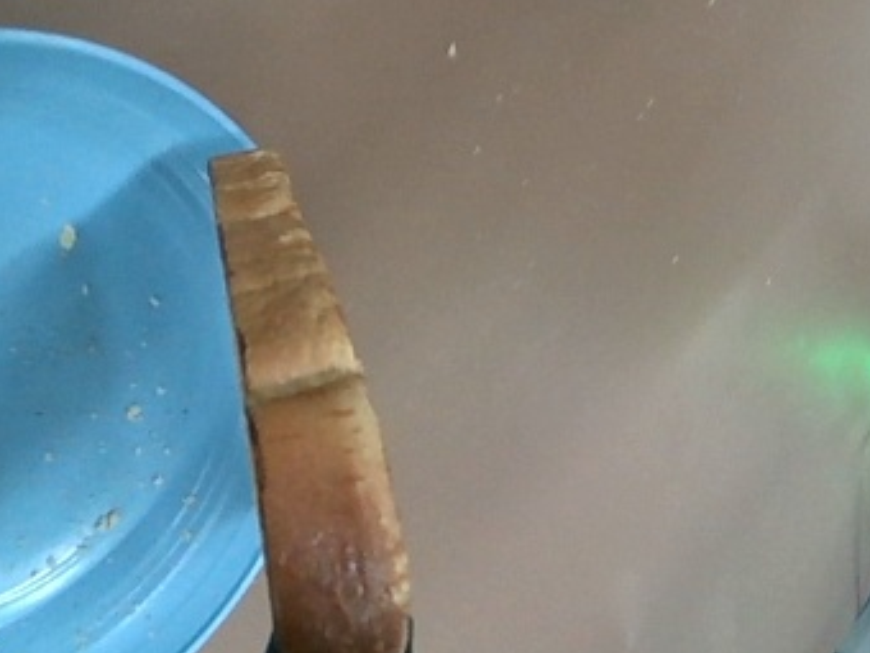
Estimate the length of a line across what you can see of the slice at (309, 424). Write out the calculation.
Physical size: about 1.6 cm
Endpoints: (251, 433), (376, 415)
Size in the image = sqrt((376 - 251)^2 + (433 - 415)^2) = 126 px
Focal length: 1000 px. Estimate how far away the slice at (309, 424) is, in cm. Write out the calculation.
Distance from the camera = focal length * physical size / size in the image = 1000 * 1.6 / 126 = 12.7 cm
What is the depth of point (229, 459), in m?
0.323
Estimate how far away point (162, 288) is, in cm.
29.4
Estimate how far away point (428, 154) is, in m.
0.362
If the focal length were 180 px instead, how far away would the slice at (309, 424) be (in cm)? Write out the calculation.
Distance from the camera = focal length * physical size / size in the image = 180 * 1.6 / 126 = 2.3 cm
